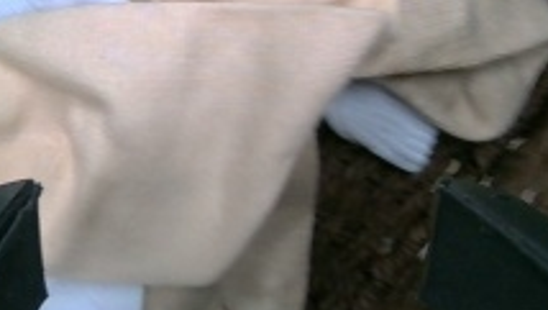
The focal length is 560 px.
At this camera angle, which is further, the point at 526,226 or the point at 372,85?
the point at 372,85

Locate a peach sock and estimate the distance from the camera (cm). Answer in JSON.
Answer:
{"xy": [177, 139], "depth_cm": 14.8}

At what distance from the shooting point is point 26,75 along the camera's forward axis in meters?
0.144

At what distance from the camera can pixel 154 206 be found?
0.149 metres

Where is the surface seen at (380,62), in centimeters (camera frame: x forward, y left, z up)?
(17.7, -3.1, 2.8)

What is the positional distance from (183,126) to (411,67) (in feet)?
0.242

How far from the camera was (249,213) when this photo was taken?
0.157 m

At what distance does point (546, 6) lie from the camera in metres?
0.193

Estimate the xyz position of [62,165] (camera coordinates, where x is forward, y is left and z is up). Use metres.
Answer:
(0.150, 0.060, -0.003)

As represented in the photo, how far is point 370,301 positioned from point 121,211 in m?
0.092

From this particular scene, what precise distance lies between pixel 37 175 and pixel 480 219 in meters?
0.117

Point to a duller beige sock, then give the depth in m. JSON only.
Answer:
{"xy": [459, 11], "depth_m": 0.176}

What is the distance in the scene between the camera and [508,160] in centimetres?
19.6

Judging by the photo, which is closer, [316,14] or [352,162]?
[316,14]

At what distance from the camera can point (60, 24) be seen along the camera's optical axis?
142 millimetres

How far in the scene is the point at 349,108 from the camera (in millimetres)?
185

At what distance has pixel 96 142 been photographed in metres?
0.144

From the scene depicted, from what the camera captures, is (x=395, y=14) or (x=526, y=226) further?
(x=395, y=14)
